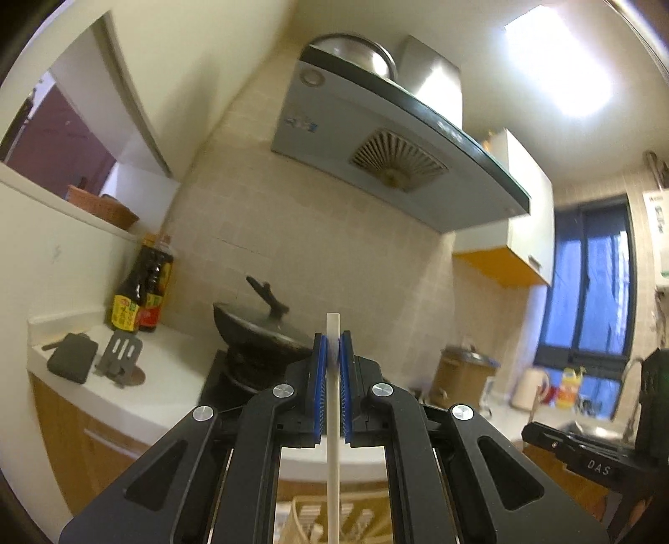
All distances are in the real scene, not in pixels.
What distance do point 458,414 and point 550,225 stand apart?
1.584 metres

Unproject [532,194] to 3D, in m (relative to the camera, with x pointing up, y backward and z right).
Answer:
(0.432, -0.990, 1.034)

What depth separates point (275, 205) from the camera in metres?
0.918

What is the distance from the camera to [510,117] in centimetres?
104.7

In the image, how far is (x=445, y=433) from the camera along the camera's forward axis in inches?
2.50

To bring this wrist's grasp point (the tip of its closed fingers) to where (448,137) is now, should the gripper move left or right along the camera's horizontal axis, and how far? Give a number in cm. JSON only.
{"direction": "right", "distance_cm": 31.7}

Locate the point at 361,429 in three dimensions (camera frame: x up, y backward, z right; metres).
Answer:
(-0.046, -0.068, 0.009)

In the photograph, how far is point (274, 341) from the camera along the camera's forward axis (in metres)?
0.508

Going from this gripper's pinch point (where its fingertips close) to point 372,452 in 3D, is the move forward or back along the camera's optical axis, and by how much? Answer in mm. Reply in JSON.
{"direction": "forward", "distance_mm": 280}

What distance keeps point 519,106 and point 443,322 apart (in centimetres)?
134.8

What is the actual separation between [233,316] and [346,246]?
0.593m

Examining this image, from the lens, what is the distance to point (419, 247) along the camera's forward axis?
112.6 cm

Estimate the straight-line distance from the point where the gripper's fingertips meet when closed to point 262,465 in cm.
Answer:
8.3

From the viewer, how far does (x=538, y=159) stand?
120.0 cm

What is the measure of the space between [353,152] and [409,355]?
0.883 meters

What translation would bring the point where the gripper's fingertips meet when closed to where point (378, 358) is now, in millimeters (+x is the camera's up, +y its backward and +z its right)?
(-308, -914, 188)

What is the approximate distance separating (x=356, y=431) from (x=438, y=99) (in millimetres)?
1055

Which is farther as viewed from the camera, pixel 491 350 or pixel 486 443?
pixel 491 350

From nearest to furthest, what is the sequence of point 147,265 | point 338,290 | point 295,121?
point 147,265 → point 295,121 → point 338,290

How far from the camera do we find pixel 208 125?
2.497 ft

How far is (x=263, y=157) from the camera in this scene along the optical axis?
2.959ft

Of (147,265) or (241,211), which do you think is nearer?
(147,265)

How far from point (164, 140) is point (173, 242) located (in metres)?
0.381

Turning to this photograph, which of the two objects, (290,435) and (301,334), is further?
(301,334)

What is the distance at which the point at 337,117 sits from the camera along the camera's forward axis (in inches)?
26.02

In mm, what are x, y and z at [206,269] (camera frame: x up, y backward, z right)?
(30, -830, -448)

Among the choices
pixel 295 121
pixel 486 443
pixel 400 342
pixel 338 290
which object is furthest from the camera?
pixel 400 342
